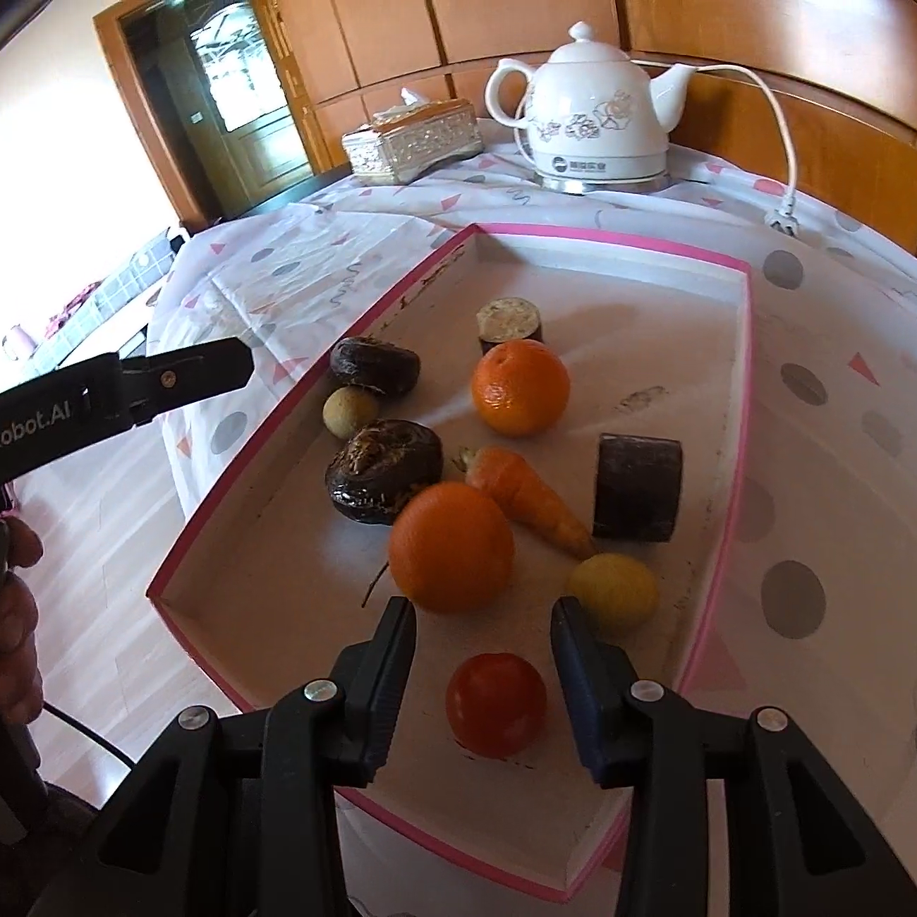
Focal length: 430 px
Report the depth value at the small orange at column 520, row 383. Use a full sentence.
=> The small orange at column 520, row 383 is at a depth of 15.7 centimetres.
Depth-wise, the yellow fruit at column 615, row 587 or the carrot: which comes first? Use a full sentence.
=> Of the yellow fruit at column 615, row 587 and the carrot, nearest the camera position is the yellow fruit.
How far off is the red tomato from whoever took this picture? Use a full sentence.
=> The range from the camera to the red tomato is 10.6 centimetres.
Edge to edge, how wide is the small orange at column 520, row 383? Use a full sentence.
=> The span of the small orange at column 520, row 383 from edge to edge is 3.8 centimetres.
